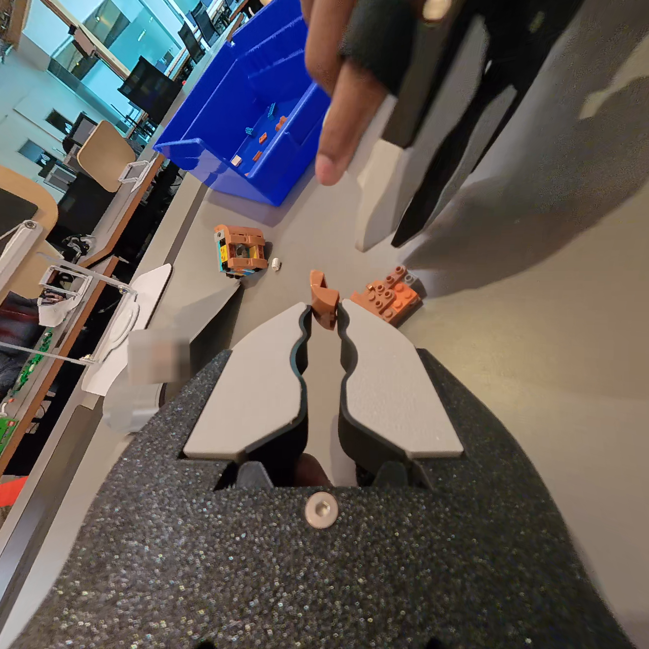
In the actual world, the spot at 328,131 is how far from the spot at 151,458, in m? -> about 0.140 m
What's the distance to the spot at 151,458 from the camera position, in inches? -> about 2.4 in
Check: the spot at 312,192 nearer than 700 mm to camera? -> yes
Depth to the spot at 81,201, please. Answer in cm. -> about 197.4 cm
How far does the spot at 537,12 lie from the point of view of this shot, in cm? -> about 10.0 cm
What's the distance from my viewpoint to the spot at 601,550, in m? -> about 0.093 m
